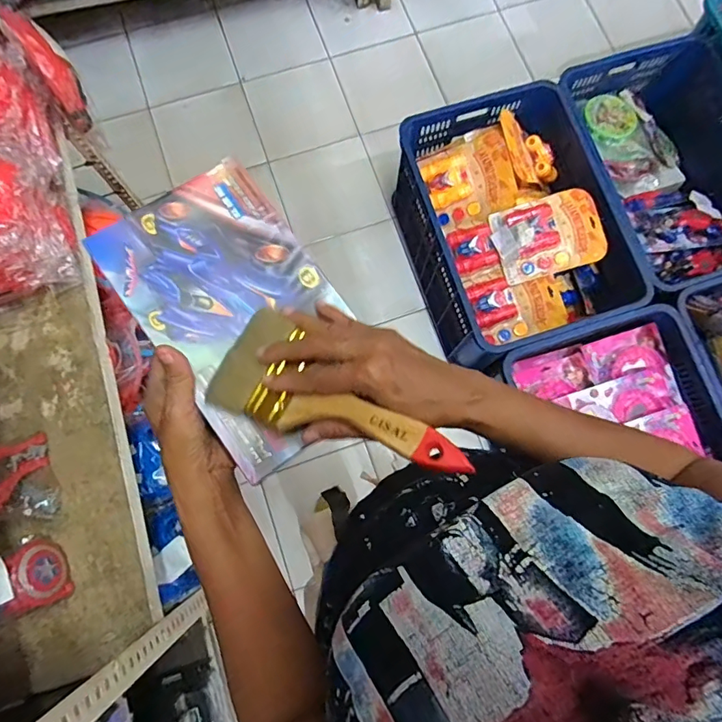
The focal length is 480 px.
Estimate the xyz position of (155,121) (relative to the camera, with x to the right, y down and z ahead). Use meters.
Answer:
(-0.644, -0.751, 1.515)

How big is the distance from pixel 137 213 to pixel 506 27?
5.633ft

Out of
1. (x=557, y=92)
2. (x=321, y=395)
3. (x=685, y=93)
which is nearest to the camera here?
(x=321, y=395)

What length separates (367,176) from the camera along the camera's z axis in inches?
58.29

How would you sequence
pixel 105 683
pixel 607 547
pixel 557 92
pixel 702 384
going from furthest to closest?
pixel 557 92 → pixel 702 384 → pixel 105 683 → pixel 607 547

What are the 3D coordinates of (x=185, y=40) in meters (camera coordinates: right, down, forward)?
(-0.565, -1.033, 1.555)

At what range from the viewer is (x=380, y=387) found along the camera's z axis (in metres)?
0.31

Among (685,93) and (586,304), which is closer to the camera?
(586,304)

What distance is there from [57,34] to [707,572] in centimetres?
195.6

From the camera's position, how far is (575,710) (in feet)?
0.63

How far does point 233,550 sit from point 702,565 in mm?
292

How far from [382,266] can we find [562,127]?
58.2 cm

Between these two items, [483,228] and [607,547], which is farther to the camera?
[483,228]

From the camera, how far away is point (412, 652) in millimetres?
240

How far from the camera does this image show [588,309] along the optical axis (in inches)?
47.69

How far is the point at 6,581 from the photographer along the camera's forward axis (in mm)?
579

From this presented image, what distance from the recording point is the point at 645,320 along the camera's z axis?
112.1cm

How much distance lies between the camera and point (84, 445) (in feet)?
2.28

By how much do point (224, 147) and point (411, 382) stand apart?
4.606 feet

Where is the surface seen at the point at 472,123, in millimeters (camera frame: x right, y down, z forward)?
(287, -611, 1243)

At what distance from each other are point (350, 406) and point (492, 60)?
66.49 inches

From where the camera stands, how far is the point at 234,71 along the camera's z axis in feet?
5.08

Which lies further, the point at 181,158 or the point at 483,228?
the point at 181,158
